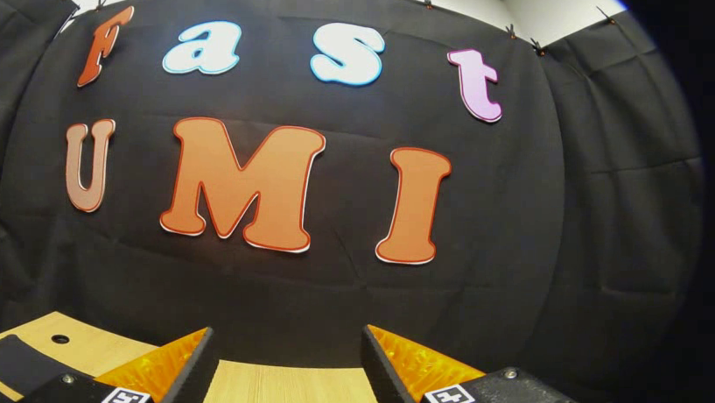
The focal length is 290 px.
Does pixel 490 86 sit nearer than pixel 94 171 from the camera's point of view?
No

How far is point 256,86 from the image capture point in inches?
25.98

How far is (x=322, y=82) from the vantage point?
0.697 metres

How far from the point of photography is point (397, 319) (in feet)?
2.344

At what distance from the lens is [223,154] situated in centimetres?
63.2

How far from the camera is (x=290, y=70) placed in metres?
0.682

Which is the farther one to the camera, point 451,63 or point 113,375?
point 451,63

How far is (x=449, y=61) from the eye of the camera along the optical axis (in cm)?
78.3

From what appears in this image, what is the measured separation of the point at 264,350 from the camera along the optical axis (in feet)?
2.085

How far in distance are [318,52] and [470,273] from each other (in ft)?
2.736

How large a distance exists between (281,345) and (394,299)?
333 mm

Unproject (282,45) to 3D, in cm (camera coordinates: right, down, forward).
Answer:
(-18.4, -51.1, 67.9)

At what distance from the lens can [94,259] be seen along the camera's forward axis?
52.3 cm

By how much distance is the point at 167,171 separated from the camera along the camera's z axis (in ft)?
1.959

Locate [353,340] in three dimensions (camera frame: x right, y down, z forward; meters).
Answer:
(0.009, 0.425, 0.687)

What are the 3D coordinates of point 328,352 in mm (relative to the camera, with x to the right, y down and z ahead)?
(-54, 468, 673)

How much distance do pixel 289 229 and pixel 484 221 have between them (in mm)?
550

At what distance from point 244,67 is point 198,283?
0.683 metres

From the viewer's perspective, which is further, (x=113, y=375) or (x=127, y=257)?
(x=127, y=257)

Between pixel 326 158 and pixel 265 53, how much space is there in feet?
1.285

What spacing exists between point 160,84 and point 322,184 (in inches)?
22.48
